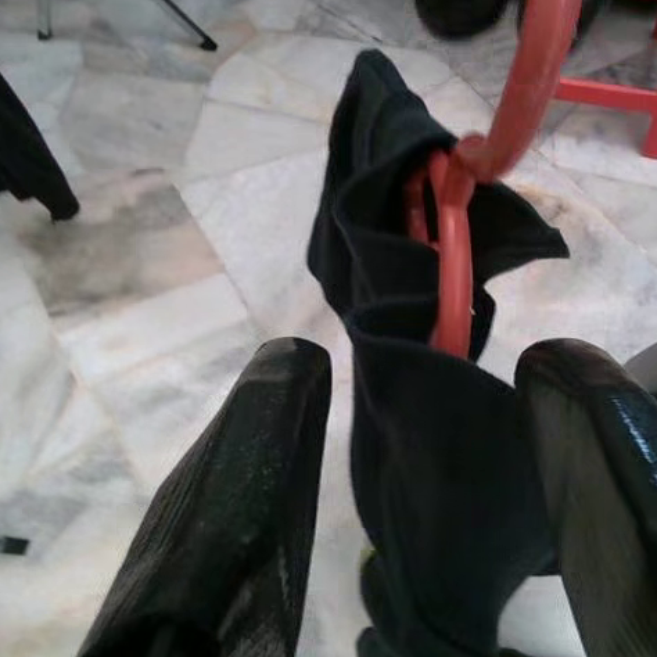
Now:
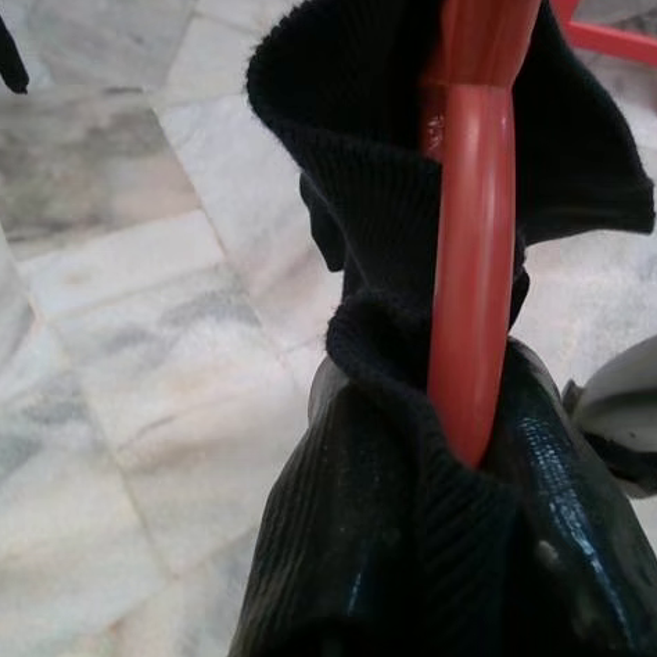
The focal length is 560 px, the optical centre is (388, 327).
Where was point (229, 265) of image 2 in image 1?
[253, 321]
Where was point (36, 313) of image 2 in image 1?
[78, 380]
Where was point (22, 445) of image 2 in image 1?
[70, 505]
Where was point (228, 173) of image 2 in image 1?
[246, 238]
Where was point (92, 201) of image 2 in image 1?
[123, 273]
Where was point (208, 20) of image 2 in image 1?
[219, 104]
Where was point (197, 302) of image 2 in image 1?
[225, 358]
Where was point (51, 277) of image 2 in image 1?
[90, 346]
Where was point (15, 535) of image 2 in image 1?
[68, 592]
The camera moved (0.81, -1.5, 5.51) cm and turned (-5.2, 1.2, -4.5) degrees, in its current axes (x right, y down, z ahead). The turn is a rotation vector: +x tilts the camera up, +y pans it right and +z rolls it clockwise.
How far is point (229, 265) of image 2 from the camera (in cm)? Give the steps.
Match in image 1: (253, 321)
Lens distortion: small
Without the rotation = (253, 321) rotated by (5.2, -1.2, 4.5) degrees = (243, 259)
Parallax in x = 243 - 229 = 14 px
Pixels from centre = 243 - 388 = -145 px
Depth = (focal length * move right - pixels from centre * move ahead) / parallax = (560 * 0.81 - (-145) * 5.51) / 14 = (453.6 - (-798.95)) / 14 = 1252.55 / 14 = 89.5 cm
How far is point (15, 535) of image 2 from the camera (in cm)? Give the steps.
Match in image 1: (68, 592)
Lens distortion: small
Without the rotation = (68, 592) rotated by (5.2, -1.2, 4.5) degrees = (47, 510)
Parallax in x = 47 - 15 = 32 px
Pixels from centre = 47 - 388 = -341 px
Depth = (focal length * move right - pixels from centre * move ahead) / parallax = (560 * 0.81 - (-341) * 5.51) / 32 = (453.6 - (-1878.91)) / 32 = 2332.51 / 32 = 72.9 cm
